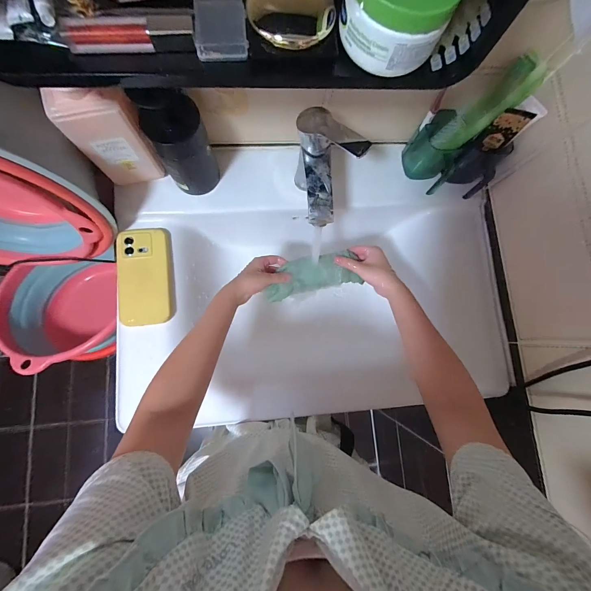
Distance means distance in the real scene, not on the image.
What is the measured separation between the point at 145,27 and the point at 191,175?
0.667ft

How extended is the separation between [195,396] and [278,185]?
40.9cm

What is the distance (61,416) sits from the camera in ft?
4.334

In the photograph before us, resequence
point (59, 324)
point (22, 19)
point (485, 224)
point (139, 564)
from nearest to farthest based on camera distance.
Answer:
point (139, 564) < point (22, 19) < point (485, 224) < point (59, 324)

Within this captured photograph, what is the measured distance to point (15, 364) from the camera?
0.656 meters

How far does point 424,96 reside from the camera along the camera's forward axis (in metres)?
0.491

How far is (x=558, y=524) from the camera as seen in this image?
206 millimetres

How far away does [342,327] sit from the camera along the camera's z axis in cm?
62.3

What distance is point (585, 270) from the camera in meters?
0.403

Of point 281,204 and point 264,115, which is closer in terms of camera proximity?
point 264,115

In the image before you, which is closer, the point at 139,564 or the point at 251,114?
the point at 139,564

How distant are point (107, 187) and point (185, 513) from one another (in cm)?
51.5

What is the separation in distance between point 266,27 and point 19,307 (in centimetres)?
89.8

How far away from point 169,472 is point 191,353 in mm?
144

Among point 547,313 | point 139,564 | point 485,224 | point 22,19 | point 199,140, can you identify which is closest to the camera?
point 139,564

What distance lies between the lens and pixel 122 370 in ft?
1.618

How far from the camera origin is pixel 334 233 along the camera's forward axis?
0.631 meters

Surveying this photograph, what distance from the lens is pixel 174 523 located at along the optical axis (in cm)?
19.5

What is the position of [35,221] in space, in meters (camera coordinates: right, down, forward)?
(-0.526, -0.150, 0.579)

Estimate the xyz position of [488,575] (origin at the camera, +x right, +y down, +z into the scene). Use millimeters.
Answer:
(125, 181, 185)

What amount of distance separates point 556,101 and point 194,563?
69.6 cm

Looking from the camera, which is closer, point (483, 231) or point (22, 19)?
point (22, 19)

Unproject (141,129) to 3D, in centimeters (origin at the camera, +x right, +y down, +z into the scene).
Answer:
(-21.1, -22.7, 39.1)
